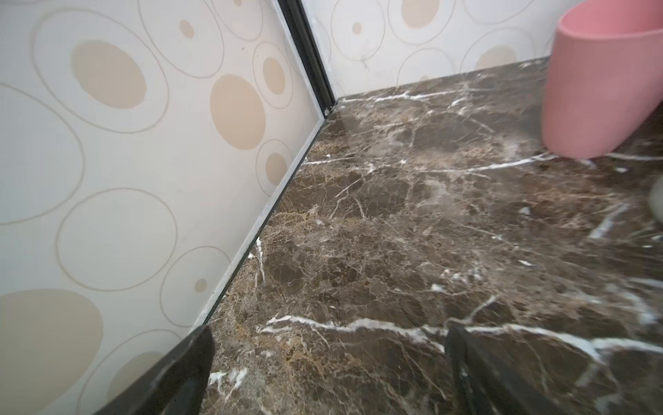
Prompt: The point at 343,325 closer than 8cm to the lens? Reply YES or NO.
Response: NO

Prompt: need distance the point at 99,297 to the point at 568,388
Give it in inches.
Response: 15.2in

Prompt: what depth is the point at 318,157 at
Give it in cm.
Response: 38.4cm

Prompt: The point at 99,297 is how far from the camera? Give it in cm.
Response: 23.4cm

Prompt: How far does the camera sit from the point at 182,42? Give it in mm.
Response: 290mm

